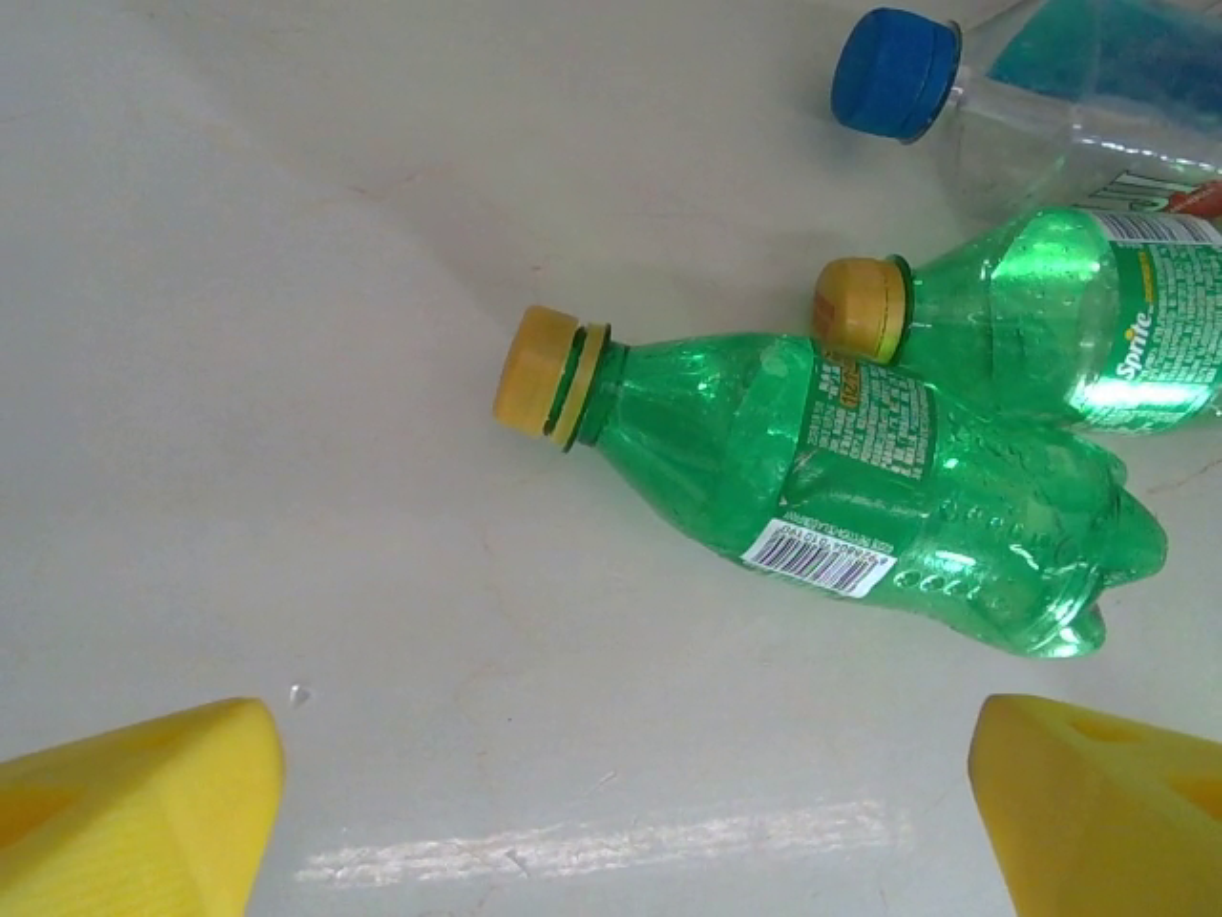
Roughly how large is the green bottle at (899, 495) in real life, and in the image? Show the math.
True span ≈ 15.5 cm
Edges: (508, 353), (1129, 580)
Span in pixels = sqrt((1129 - 508)^2 + (580 - 353)^2) = 661 px
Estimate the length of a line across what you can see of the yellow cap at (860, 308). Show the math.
True span ≈ 2.5 cm
Edges: (814, 302), (905, 314)
Span in pixels = sqrt((905 - 814)^2 + (314 - 302)^2) = 92 px
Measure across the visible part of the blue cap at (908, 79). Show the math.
True span ≈ 3.1 cm
Edges: (840, 56), (947, 92)
Span in pixels = sqrt((947 - 840)^2 + (92 - 56)^2) = 113 px
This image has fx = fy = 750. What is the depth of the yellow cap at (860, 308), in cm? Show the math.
Depth = focal length * true span / span in pixels = 750 * 2.5 / 92 = 20.4 cm
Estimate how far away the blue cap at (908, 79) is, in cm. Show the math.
Depth = focal length * true span / span in pixels = 750 * 3.1 / 113 = 20.6 cm
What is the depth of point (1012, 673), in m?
0.229
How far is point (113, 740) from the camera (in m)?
0.080
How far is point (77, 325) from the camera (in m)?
0.190
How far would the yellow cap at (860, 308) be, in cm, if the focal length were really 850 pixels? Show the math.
Depth = focal length * true span / span in pixels = 850 * 2.5 / 92 = 23.1 cm
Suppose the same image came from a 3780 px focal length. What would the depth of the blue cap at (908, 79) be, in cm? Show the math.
Depth = focal length * true span / span in pixels = 3780 * 3.1 / 113 = 103.7 cm
